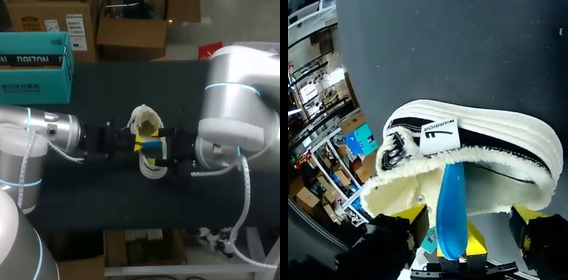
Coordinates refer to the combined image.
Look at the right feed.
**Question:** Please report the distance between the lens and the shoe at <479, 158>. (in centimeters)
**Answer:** Depth: 9.8 cm.

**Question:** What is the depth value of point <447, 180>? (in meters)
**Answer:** Maybe 0.106 m.

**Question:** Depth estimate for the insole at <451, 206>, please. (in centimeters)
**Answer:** It's 9.2 cm away.

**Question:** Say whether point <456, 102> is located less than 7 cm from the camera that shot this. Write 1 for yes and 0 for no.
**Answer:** 0

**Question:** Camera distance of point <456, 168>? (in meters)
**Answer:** It's roughly 0.113 m from the lens.

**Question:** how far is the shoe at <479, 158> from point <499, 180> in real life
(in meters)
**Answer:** Around 0.051 m, point to point.

